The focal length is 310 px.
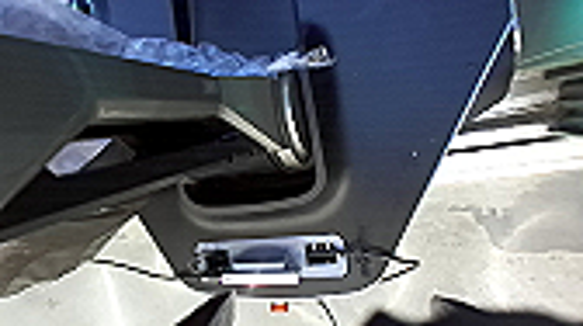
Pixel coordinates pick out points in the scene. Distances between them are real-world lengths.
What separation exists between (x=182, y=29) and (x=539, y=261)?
78.7cm

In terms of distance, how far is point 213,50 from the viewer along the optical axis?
32.0 centimetres

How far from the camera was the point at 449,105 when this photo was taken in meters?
0.344

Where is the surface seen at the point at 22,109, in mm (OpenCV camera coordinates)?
(-107, -21, 125)

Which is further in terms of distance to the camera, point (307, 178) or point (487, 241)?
point (487, 241)

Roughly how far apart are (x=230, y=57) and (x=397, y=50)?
0.620 ft

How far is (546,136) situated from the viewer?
0.590 meters

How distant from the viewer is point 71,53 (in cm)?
14.8

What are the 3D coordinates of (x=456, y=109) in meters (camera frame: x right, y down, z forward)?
(0.181, -0.059, 0.341)

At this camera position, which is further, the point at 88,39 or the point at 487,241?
the point at 487,241

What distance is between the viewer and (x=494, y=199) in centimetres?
63.8

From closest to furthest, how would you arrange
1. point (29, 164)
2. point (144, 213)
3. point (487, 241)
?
point (29, 164)
point (144, 213)
point (487, 241)

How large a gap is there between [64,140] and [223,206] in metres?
0.303

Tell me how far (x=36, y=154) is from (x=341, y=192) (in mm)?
306

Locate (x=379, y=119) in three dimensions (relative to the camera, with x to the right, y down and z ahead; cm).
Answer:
(10.4, -5.1, 36.6)

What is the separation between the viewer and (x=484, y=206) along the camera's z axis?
644mm

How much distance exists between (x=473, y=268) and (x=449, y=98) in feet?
1.581

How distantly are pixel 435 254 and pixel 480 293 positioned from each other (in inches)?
4.50

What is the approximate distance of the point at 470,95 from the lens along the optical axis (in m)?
0.337

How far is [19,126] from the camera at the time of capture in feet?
0.402

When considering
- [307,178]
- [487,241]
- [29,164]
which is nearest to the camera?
[29,164]

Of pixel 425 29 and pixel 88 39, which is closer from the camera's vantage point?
pixel 88 39

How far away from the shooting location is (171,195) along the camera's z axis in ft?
1.609
